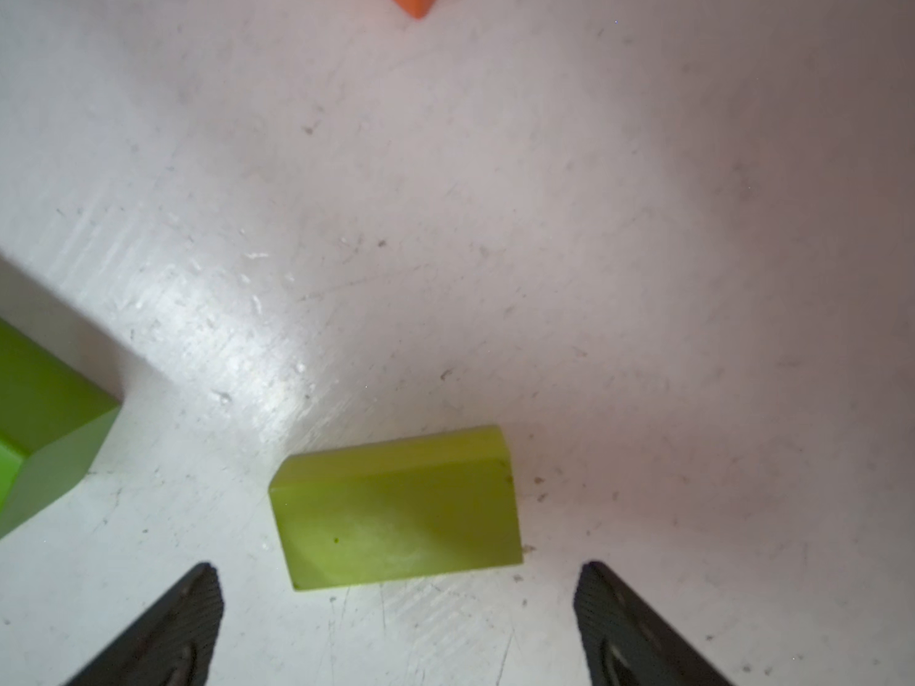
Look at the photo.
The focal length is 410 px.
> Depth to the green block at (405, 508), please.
10.3 centimetres, roughly.
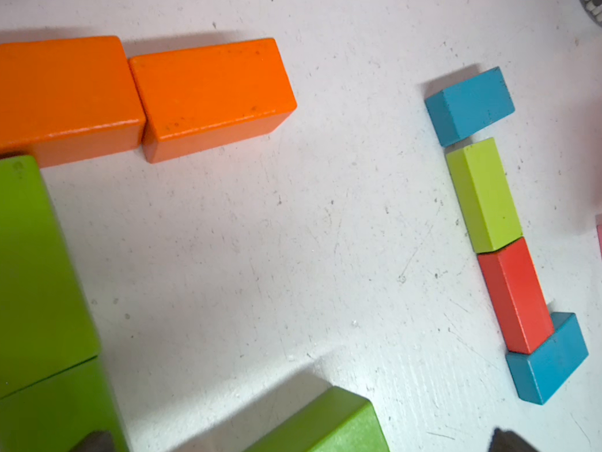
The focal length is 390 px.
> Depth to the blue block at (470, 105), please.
22.5 centimetres, roughly.
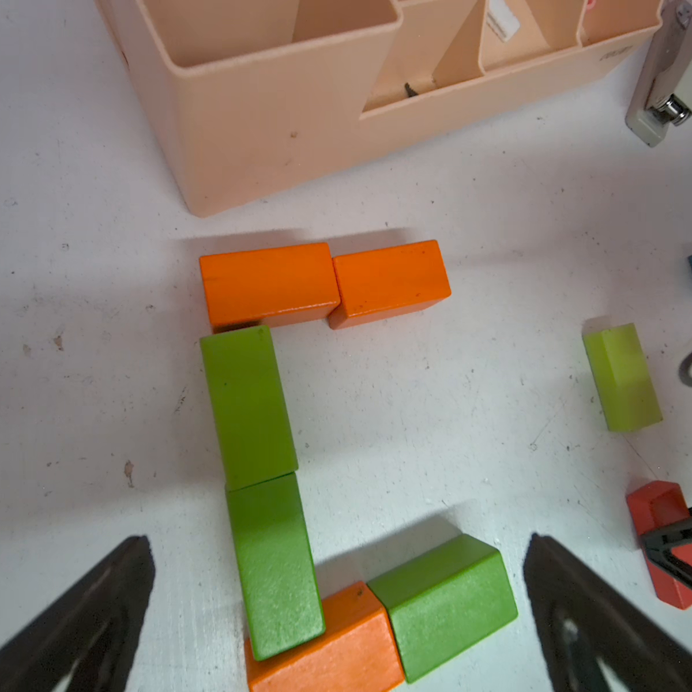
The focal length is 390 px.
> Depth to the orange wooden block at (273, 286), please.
16.9 centimetres, roughly.
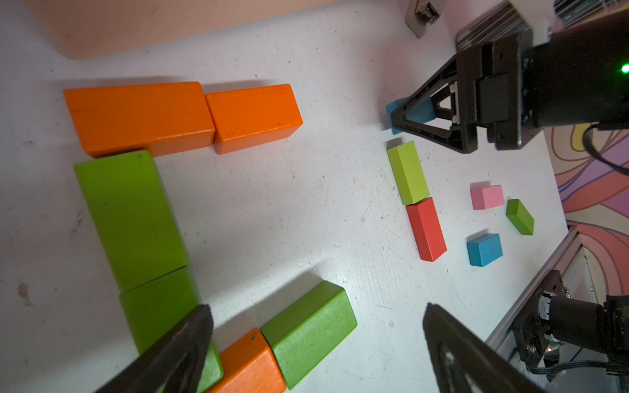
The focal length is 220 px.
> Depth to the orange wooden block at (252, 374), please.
12.2 centimetres, roughly.
